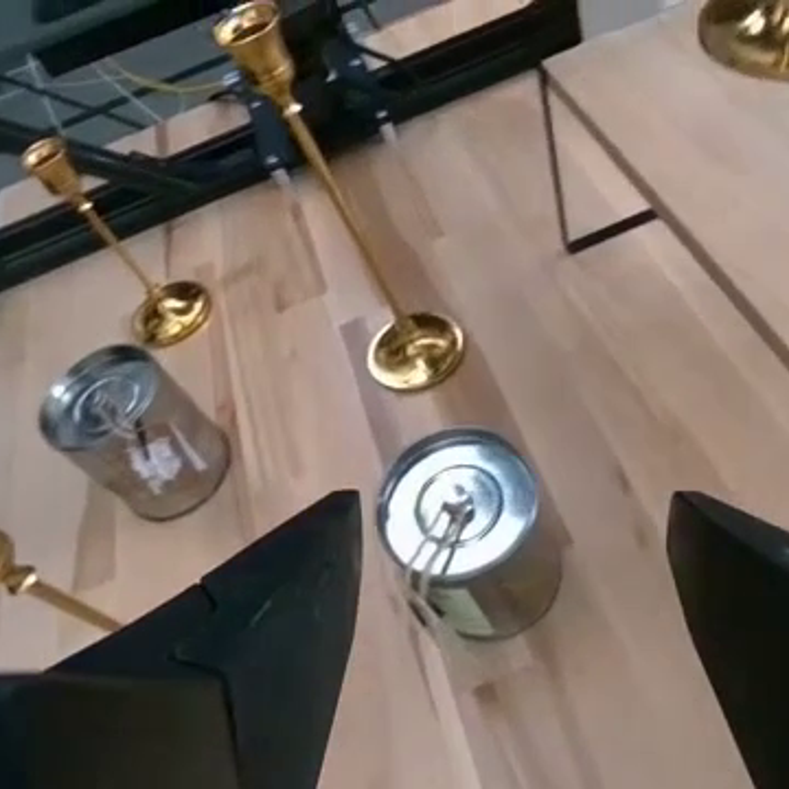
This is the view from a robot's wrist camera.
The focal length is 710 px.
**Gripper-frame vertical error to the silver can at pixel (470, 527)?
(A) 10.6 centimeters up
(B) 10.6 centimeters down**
B

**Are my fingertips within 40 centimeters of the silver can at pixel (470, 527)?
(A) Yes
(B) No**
A

